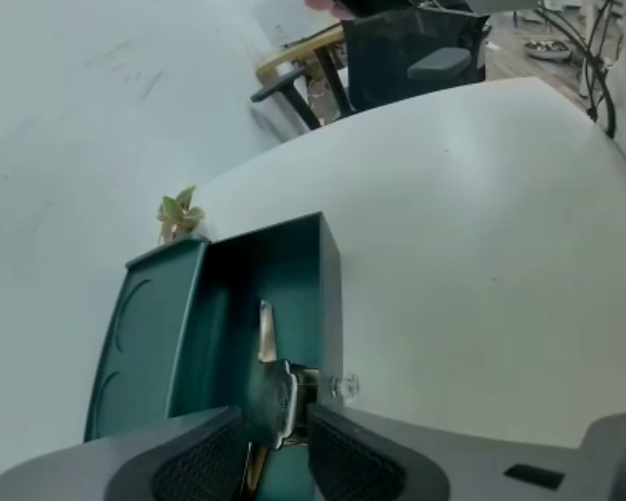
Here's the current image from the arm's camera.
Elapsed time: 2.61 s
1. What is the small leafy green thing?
Plant
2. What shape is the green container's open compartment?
It is rectangular.
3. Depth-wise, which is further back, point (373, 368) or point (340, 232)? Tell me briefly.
Point (340, 232) is the farther one.
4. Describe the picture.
A gripper reaches into an open dark green container holding metallic items on a white table, with a small plant beside it and a black chair in the background.
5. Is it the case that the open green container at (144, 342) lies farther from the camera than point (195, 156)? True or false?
false
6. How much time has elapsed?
2.61 seconds
